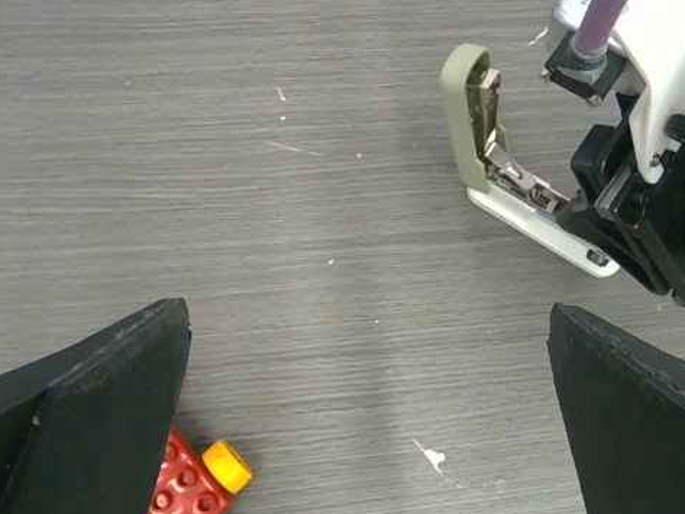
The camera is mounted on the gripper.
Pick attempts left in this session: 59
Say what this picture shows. It shows a grey wood-grain surface with an open stapler, some toy brick pieces and parts of a robot gripper.
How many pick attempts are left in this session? 59 pick attempts
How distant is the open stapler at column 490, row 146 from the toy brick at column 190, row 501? The distance is about 9.6 inches.
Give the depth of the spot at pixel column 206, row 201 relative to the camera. Estimated at 15.4 inches.
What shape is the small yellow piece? It is a short, stubby cylinder.
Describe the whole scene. A grey wood-grain surface with a few pale chips and scuffs is seen from above, with two dark gripper fingers reaching in from the lower corners. An open stapler with white and pale green parts lies at the upper right, partly hidden by black and white mechanical parts and a purple tube. A red studded toy brick and a small yellow piece are at the lower left.
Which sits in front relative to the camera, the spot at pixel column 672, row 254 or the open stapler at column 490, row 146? the spot at pixel column 672, row 254
